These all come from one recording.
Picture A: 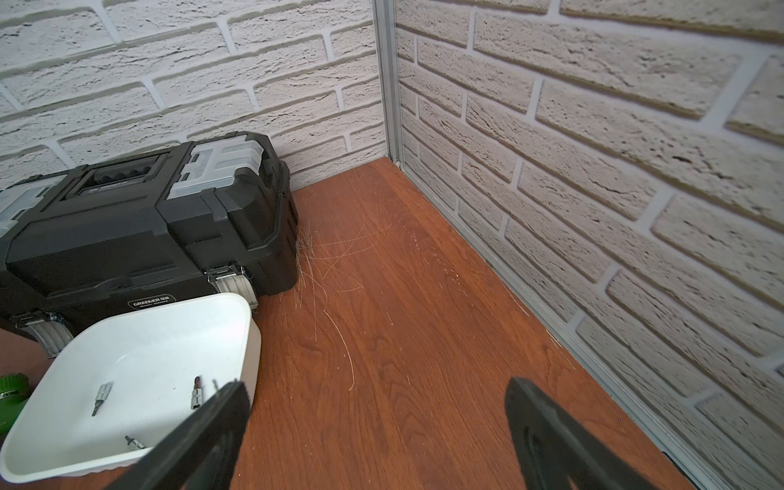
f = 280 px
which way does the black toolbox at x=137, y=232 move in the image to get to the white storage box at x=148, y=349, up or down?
down
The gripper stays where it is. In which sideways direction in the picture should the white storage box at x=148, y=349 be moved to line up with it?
right
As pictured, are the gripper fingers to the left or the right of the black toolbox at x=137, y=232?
right
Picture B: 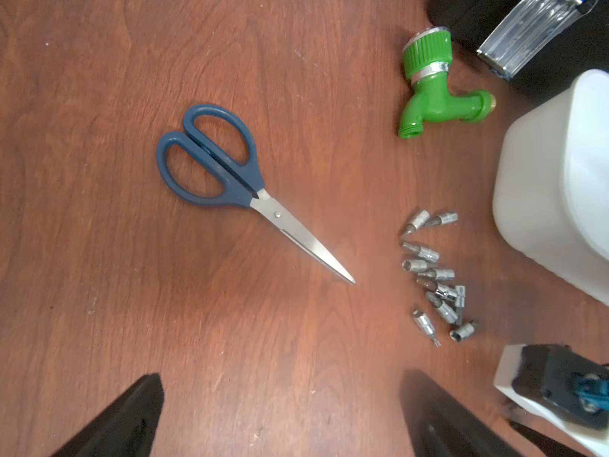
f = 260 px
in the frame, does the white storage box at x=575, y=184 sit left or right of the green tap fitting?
right
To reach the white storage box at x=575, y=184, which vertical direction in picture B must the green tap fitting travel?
down
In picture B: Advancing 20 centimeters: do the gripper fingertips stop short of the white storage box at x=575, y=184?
No
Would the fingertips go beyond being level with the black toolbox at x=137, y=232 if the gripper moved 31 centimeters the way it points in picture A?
Yes
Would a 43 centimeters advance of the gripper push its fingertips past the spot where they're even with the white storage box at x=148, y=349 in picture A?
Yes
